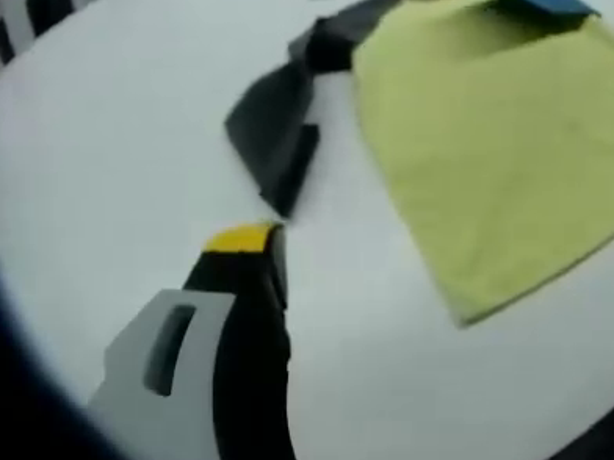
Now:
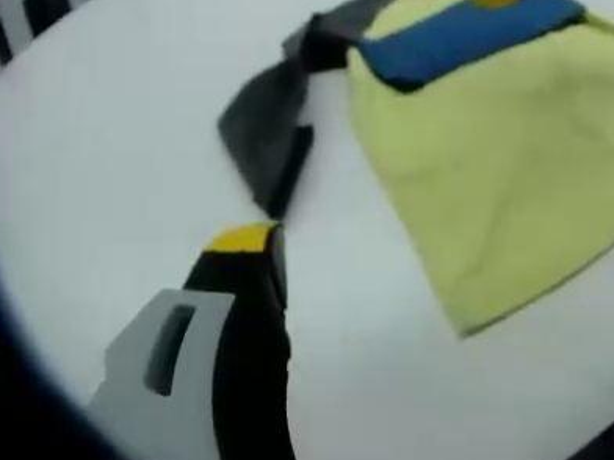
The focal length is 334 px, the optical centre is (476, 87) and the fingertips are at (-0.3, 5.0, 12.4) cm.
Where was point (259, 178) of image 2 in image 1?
[266, 176]
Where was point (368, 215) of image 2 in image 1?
[371, 211]
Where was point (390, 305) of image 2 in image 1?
[392, 298]
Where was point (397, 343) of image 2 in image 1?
[398, 334]
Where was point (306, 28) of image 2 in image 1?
[310, 31]
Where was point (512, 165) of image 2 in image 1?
[511, 162]
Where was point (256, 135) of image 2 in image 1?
[262, 134]
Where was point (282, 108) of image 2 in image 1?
[289, 109]
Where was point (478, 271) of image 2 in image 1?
[477, 265]
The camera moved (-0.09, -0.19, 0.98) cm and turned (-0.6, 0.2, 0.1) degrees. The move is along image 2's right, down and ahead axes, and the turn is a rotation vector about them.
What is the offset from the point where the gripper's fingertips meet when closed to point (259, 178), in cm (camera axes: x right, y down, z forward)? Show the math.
In image 1: (266, 176)
Lens distortion: too large to triangulate
Depth ≈ 18.9 cm
Right of the camera ≈ -15.0 cm
Down from the camera ≈ 6.3 cm
Offset = (right, down, depth) - fingertips = (-15.0, 6.3, 18.9) - (-0.3, 5.0, 12.4) = (-14.7, 1.3, 6.5) cm
Between the fingers? no
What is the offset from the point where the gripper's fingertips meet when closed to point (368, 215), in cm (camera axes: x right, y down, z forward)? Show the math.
In image 1: (371, 211)
Lens distortion: too large to triangulate
Depth ≈ 19.9 cm
Right of the camera ≈ -7.0 cm
Down from the camera ≈ 8.4 cm
Offset = (right, down, depth) - fingertips = (-7.0, 8.4, 19.9) - (-0.3, 5.0, 12.4) = (-6.7, 3.4, 7.5) cm
Between the fingers? no
